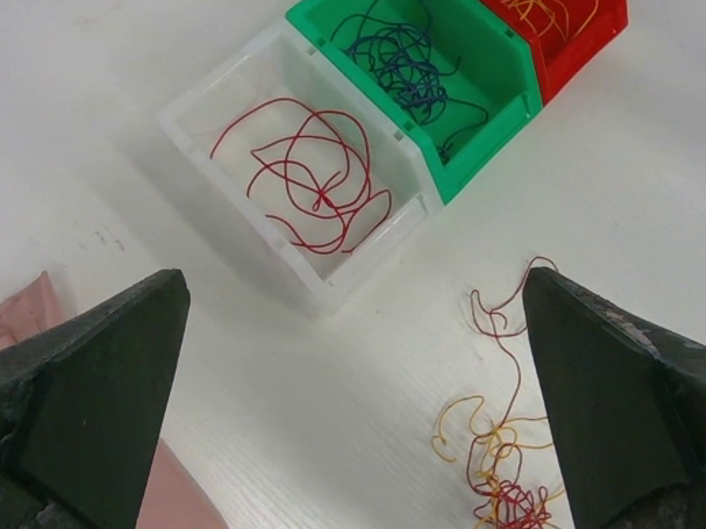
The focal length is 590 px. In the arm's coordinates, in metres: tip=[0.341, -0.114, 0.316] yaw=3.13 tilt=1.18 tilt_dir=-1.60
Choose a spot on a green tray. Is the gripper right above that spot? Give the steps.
Green tray: pixel (494, 80)
Going straight down, the gripper lands at: (335, 349)
Offset right in the picture: about 0.128 m
Offset up in the picture: about 0.214 m
Picture right, in the arm's axes = (cos(yaw), sin(yaw)) = (cos(3.13), sin(3.13)) = (-1.000, 0.012)
Picture up, in the arm's axes = (-sin(yaw), cos(yaw)) = (-0.012, -1.000)
Move = offset right * picture right + offset up * picture up = 0.128 * (-1.000, 0.012) + 0.214 * (-0.012, -1.000) = (-0.131, -0.212) m
New position = tip + move = (0.341, -0.114) + (-0.131, -0.212) = (0.210, -0.326) m
Distance to move = sqrt((-0.131)^2 + (-0.212)^2) = 0.249 m
Lined up (within 0.02 m)? 0.249 >= 0.02, so no
